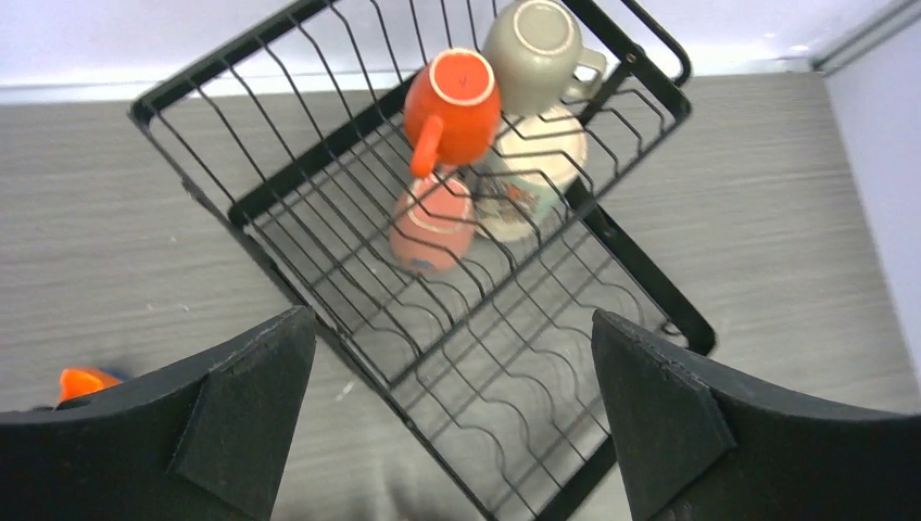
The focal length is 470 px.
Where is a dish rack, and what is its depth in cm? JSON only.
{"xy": [475, 358], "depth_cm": 47.0}
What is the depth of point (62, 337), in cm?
43.6
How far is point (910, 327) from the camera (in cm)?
57.7
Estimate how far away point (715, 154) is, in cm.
58.8
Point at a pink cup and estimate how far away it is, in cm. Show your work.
Pixel: (432, 230)
Endpoints: (394, 215), (472, 234)
Apparent span = sqrt((472 - 394)**2 + (234 - 215)**2) = 80 px
Real span ~ 7.0 cm
Distance = focal length * real span / apparent span = 470 * 7.0 / 80 = 41.1 cm
